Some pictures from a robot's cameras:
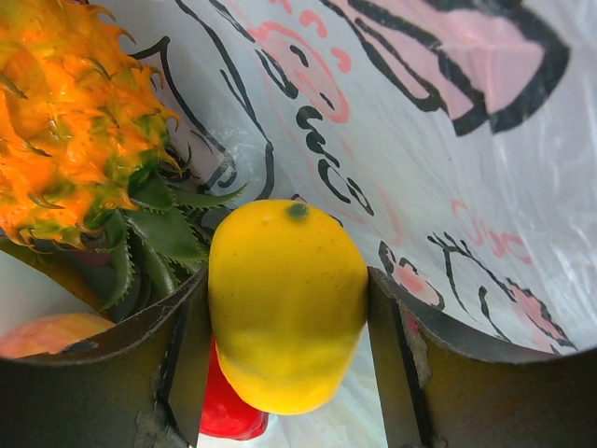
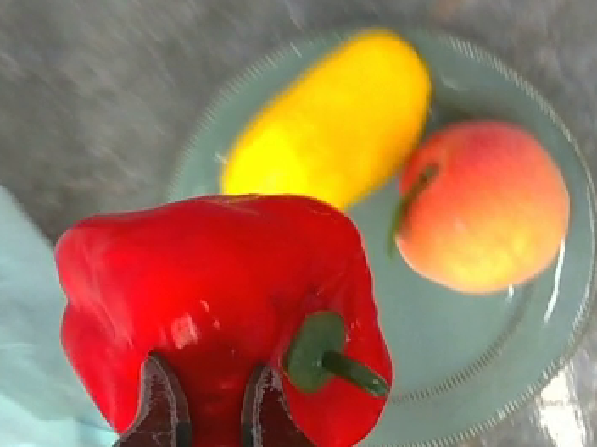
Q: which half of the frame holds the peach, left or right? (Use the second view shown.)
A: right
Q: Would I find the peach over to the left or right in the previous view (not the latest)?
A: left
